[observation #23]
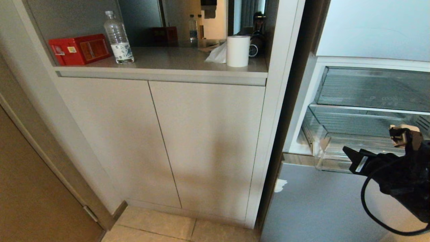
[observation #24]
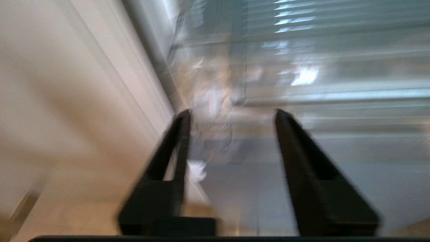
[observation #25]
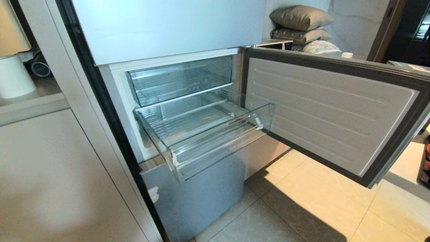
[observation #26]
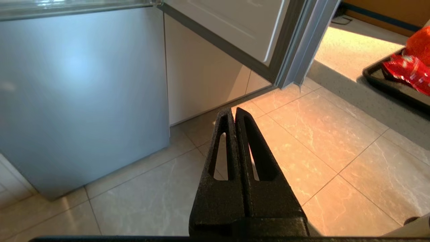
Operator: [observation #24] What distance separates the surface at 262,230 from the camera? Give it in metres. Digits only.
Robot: 0.862
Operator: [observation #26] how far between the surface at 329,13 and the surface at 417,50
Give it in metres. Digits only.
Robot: 0.259
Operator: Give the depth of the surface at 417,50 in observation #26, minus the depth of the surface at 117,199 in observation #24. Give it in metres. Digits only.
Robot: -0.544
